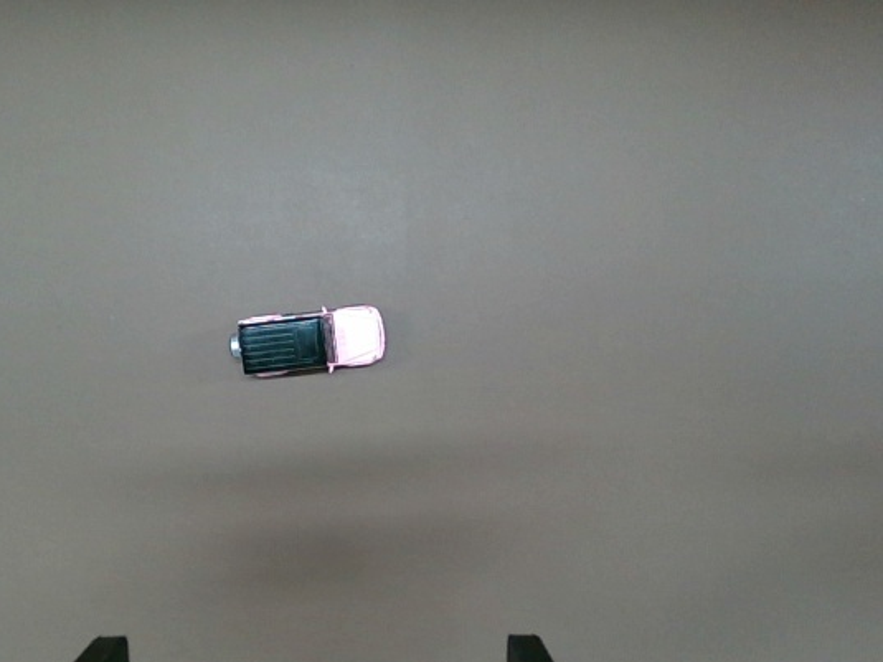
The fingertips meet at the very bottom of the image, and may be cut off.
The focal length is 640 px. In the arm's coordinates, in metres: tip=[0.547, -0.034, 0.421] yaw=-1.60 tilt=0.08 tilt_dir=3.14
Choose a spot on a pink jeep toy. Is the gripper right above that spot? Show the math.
Pink jeep toy: at (309, 342)
Going straight down, the gripper lands at: (348, 394)
Error right in the image ≈ -0.030 m
Error up in the image ≈ 0.050 m
Image right, in the arm's axes = (cos(yaw), sin(yaw)) = (cos(-1.60), sin(-1.60)) = (-0.029, -1.000)
Image up, in the arm's axes = (-sin(yaw), cos(yaw)) = (1.000, -0.029)
Move = error right × image right + error up × image up = -0.030 × (-0.029, -1.000) + 0.050 × (1.000, -0.029) = (0.051, 0.029) m
Goal = tip + move = (0.547, -0.034) + (0.051, 0.029) = (0.598, -0.005) m
Distance to move = √(0.051² + 0.029²) = 0.059 m
Lined up (within 0.02 m)? 0.059 ≥ 0.02, so no
